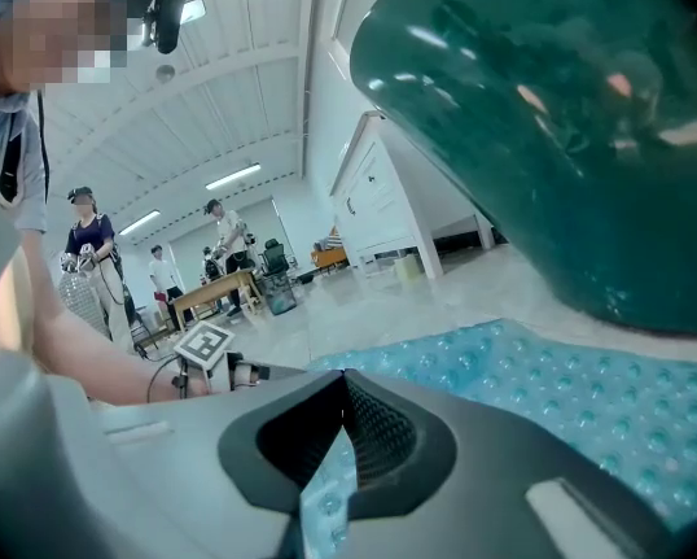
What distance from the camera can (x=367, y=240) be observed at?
1306 millimetres

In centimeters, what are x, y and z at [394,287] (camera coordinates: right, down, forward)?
(21.2, 3.6, 89.2)

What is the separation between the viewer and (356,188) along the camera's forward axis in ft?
3.626

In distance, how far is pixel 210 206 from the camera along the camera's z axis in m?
2.472

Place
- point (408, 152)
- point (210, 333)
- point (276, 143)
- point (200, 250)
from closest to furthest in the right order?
1. point (210, 333)
2. point (408, 152)
3. point (276, 143)
4. point (200, 250)

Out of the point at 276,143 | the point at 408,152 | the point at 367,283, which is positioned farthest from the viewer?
the point at 276,143

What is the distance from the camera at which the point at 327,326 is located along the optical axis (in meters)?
0.736

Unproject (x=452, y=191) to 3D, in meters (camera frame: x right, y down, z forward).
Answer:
(0.484, -0.405, 0.802)

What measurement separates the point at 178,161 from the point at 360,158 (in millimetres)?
3793

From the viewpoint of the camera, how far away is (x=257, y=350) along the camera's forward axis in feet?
2.415

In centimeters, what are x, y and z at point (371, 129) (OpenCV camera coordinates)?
(9.9, -64.2, 71.2)

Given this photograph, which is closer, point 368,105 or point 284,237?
point 368,105

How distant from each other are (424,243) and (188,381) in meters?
0.806

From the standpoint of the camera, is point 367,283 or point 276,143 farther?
point 276,143

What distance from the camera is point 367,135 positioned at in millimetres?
759

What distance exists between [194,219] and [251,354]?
5169 mm

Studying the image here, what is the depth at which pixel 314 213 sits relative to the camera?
15.954 feet

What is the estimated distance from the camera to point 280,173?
4553mm

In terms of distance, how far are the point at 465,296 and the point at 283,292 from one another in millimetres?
1130

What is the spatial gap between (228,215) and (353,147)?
2.493 meters

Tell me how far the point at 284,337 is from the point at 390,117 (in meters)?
0.818

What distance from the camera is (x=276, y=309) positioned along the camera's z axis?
1304 mm

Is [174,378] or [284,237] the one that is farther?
[284,237]
